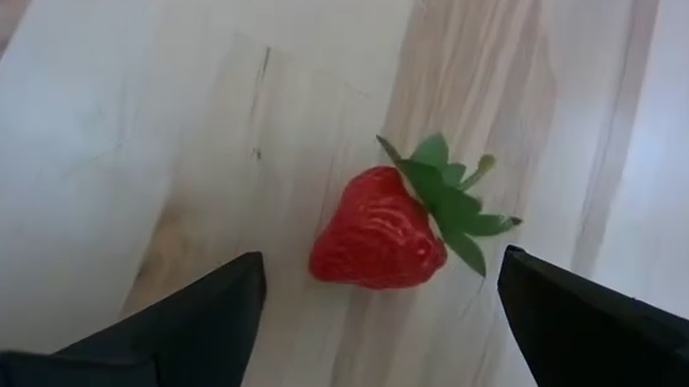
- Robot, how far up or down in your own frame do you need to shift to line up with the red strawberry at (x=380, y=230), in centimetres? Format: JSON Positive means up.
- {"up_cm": 0.9}
